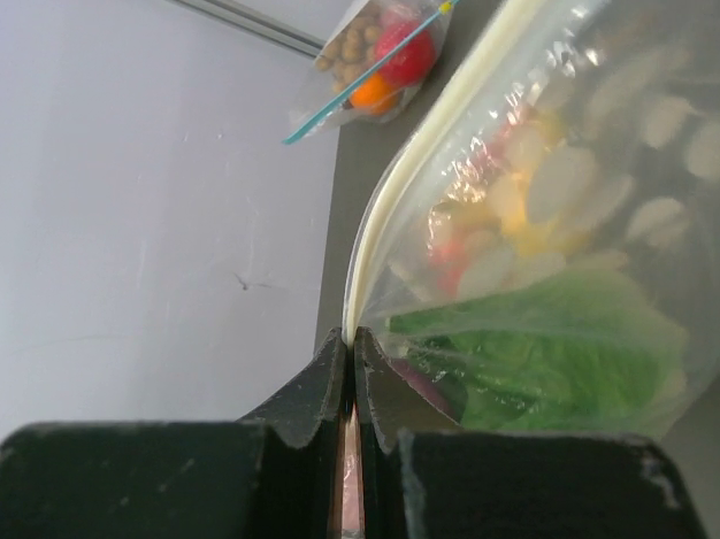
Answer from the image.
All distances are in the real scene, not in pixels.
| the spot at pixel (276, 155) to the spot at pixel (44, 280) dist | 426 mm |
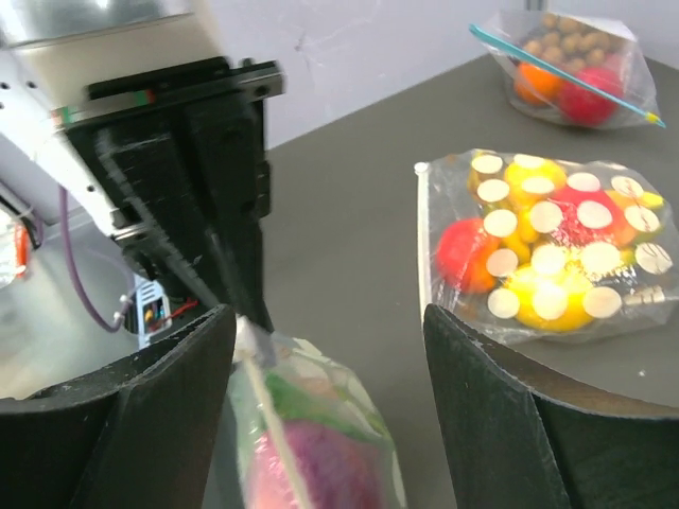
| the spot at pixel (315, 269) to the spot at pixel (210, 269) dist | 370 mm |
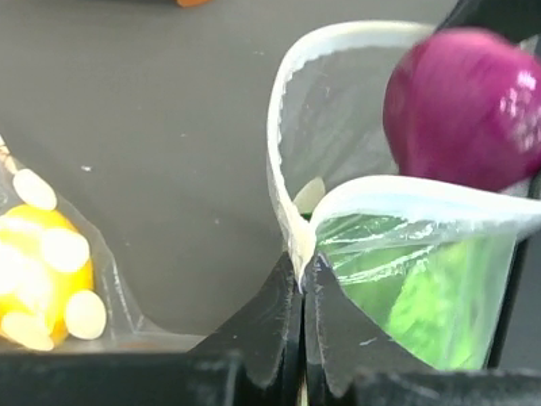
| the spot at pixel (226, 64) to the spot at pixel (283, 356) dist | 413 mm |
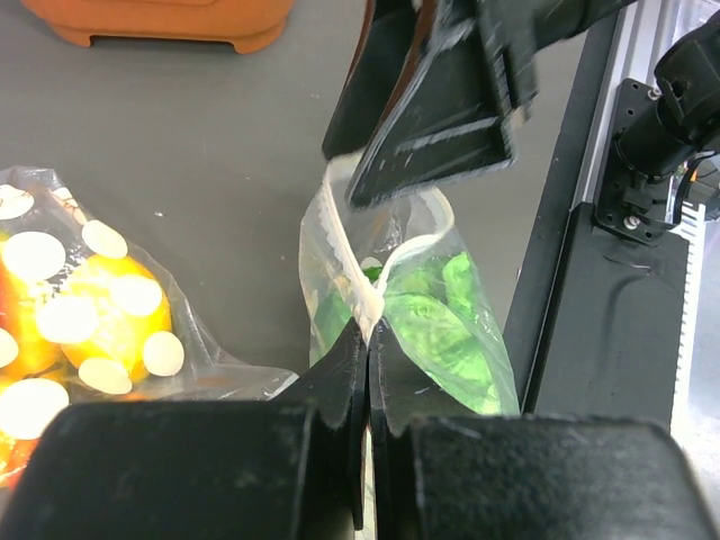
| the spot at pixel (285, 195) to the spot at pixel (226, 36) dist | 161 mm |
